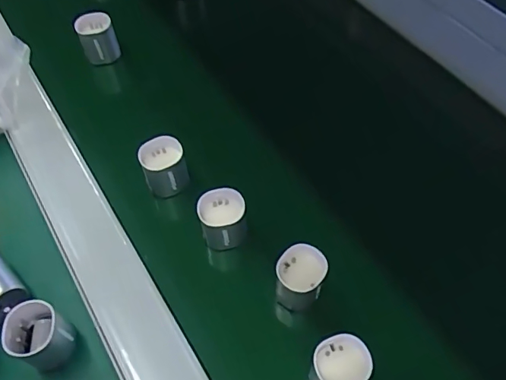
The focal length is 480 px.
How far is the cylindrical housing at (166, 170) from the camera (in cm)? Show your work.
Opposite edges: (154, 137), (175, 195)
True size: about 4.4 cm
Size in pixels = sqrt((175 - 154)^2 + (195 - 137)^2) = 62 px
Distance = focal length * true size / size in pixels = 480 * 4.4 / 62 = 34.1 cm
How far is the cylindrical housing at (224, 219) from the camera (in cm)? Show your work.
Opposite edges: (221, 187), (221, 250)
True size: about 4.3 cm
Size in pixels = 250 - 187 = 63 px
Distance = focal length * true size / size in pixels = 480 * 4.3 / 63 = 32.8 cm
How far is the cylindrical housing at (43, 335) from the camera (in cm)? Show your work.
Opposite edges: (1, 335), (76, 335)
True size: about 4.3 cm
Size in pixels = 76 - 1 = 75 px
Distance = focal length * true size / size in pixels = 480 * 4.3 / 75 = 27.5 cm
